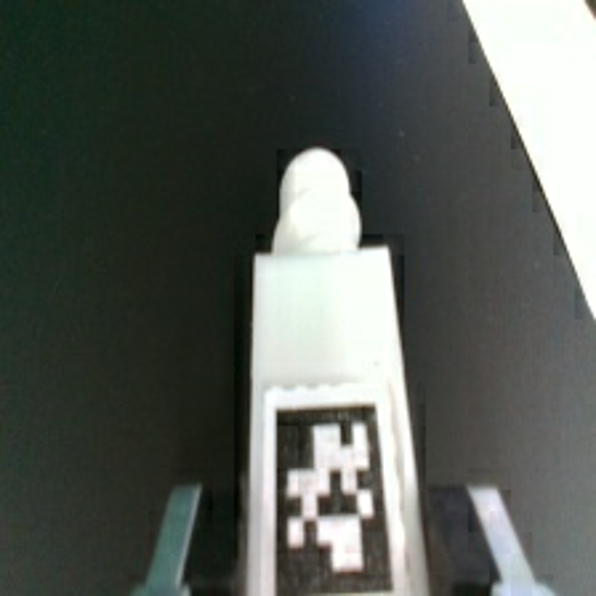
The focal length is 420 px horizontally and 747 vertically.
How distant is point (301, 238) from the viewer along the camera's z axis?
8.6cm

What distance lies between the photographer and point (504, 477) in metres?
0.108

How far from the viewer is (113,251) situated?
13.5 cm

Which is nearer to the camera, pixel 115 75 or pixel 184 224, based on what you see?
pixel 184 224

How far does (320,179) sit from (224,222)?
0.057m

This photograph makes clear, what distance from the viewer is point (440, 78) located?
0.545 feet

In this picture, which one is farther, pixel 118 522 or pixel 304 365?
pixel 118 522

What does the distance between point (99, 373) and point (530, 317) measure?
125 millimetres

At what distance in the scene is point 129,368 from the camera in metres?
0.120

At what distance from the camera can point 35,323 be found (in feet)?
0.412

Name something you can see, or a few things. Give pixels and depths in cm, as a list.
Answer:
- white tagged leg (325, 400): 7.3 cm

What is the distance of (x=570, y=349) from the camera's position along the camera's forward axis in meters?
0.121

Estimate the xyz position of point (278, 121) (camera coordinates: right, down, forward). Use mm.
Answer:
(-9, -36, 158)

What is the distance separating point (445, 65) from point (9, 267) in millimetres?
161

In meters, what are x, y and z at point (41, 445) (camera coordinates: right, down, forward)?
(-0.069, 0.023, 0.112)

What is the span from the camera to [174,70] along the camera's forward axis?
0.555 ft

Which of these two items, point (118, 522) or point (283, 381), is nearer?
point (283, 381)

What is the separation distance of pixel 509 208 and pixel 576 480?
5.4cm
